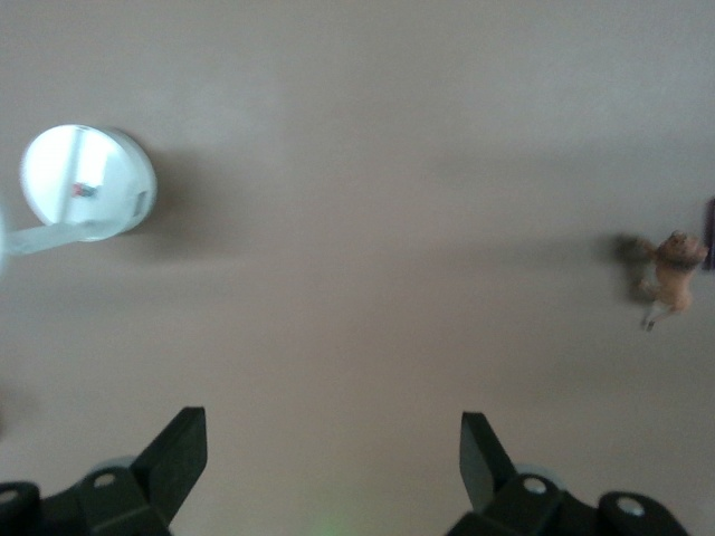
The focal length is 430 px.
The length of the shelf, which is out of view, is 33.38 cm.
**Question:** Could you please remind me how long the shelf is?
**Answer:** The shelf is 33.38 cm long.

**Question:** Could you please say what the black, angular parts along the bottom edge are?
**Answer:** The gripper's fingers.

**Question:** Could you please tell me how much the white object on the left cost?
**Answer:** Sorry, the photo can't show its price.

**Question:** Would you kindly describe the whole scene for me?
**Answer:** The photo looks over a plain, greyish-beige surface with soft shadows. A white object with a round head and an arm is at the left, and a small tan, animal-like figure is near the right edge, beside a dark item that is partly cut off. Two black gripper fingers reach in from the bottom.

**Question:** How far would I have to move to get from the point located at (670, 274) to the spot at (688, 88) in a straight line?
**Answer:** 18.8cm

